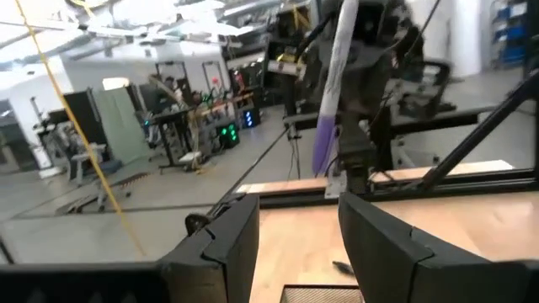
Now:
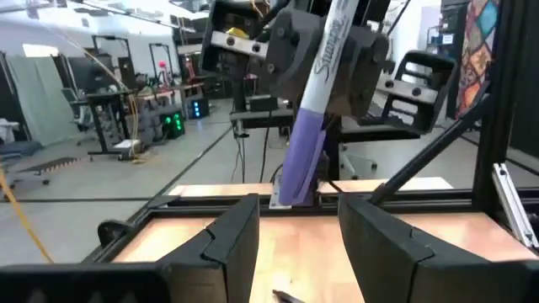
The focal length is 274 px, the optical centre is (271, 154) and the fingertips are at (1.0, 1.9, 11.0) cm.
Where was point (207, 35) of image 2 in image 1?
[264, 64]
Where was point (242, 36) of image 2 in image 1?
[289, 60]
